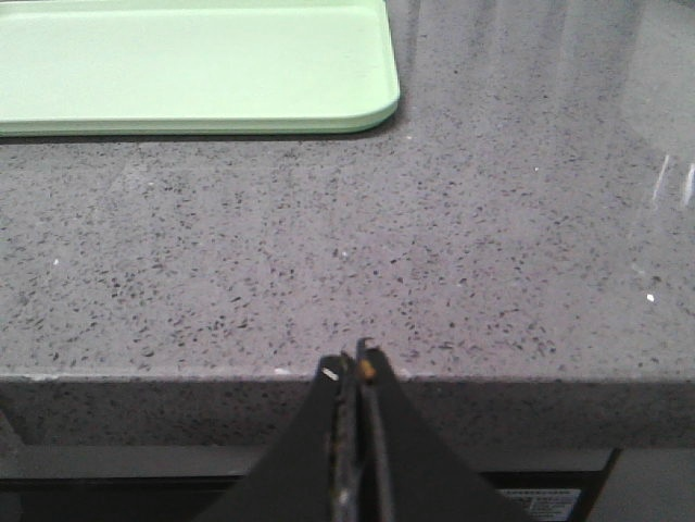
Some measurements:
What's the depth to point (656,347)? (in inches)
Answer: 6.8 in or so.
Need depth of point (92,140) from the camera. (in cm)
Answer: Estimated at 29.8 cm.
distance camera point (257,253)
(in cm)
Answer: Roughly 21.6 cm from the viewpoint.
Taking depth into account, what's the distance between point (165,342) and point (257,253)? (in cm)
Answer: I get 5.3 cm.
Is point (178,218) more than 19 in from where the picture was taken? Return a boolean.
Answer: False
